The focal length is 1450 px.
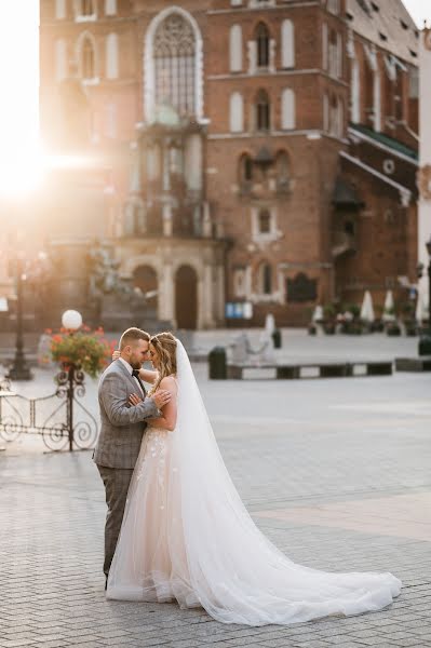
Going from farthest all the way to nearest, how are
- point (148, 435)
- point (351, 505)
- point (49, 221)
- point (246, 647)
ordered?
point (49, 221), point (351, 505), point (148, 435), point (246, 647)

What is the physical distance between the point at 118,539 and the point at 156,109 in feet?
235

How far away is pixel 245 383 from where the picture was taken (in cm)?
3225

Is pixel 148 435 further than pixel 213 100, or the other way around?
pixel 213 100

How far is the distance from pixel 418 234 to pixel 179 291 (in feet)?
43.1

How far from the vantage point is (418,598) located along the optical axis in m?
8.57

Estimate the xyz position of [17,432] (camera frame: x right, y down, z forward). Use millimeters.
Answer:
(-2653, 1457, 19484)

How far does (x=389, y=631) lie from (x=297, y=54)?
234 ft

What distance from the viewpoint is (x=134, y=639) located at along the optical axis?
762 cm

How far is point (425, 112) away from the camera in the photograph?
75.6m

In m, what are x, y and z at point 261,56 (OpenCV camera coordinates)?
(2.51, -14.46, 78.50)

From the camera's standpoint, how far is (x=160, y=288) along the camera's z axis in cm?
7581

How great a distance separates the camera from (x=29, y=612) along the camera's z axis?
8.30m

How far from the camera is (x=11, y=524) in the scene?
37.9ft

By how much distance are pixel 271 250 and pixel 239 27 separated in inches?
480

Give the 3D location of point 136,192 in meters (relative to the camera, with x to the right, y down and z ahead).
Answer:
(-4.33, -7.21, 79.75)

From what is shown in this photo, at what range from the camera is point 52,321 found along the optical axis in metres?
40.8

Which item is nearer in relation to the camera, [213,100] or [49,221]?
[49,221]

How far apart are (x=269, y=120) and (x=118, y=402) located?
70674 millimetres

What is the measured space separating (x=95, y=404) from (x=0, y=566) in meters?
14.7

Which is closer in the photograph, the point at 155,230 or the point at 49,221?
the point at 49,221

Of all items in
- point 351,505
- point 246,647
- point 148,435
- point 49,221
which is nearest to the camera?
point 246,647

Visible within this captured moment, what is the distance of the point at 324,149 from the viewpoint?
7812 centimetres
